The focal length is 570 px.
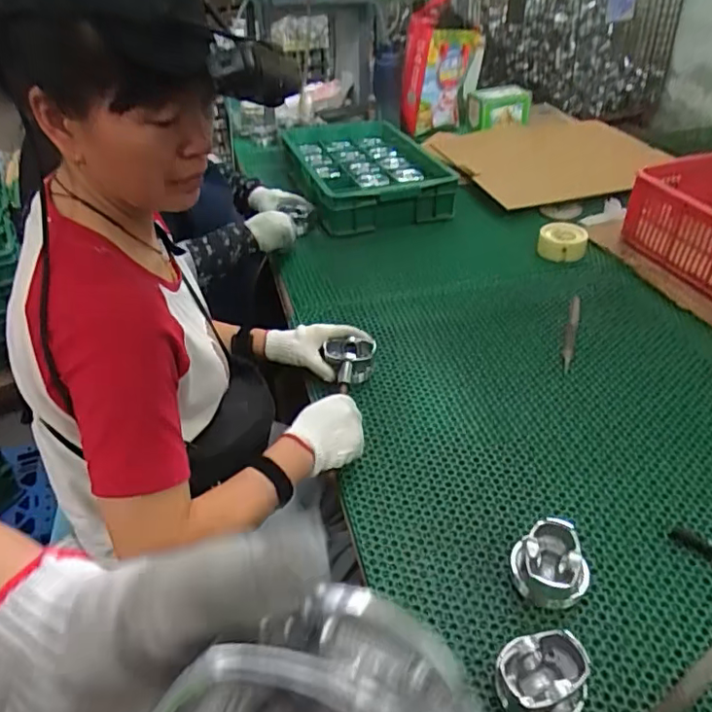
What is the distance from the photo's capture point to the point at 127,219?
602 millimetres

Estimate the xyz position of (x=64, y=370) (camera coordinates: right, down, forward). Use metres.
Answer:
(-0.280, 0.014, 0.551)

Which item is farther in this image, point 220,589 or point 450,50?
point 450,50

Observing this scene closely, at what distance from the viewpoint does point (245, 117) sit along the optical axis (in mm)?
1712

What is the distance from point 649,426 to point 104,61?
2.597 feet

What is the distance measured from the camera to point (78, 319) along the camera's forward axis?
52.4 centimetres

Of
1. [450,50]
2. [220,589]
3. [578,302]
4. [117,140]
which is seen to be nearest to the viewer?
[220,589]

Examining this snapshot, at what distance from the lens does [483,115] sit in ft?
5.687

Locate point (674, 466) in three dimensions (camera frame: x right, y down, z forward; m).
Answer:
(0.421, 0.146, 0.757)

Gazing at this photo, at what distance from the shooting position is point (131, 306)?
0.529 m

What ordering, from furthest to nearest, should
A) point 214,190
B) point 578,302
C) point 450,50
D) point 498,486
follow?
point 450,50 > point 214,190 > point 578,302 > point 498,486

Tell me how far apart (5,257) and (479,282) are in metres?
1.276

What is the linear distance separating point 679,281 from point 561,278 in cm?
20.5

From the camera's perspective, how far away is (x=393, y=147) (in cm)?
150.6

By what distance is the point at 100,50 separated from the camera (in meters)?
0.480

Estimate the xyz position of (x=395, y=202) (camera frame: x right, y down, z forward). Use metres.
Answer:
(0.087, -0.337, 1.260)

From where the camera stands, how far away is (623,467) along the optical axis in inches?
29.96

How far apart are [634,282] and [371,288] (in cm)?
50.1

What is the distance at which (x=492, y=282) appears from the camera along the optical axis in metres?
1.129

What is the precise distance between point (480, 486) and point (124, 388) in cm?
45.4

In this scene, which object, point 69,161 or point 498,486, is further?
point 498,486

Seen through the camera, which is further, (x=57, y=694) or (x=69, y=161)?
(x=69, y=161)

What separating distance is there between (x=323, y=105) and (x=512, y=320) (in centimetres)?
107.5
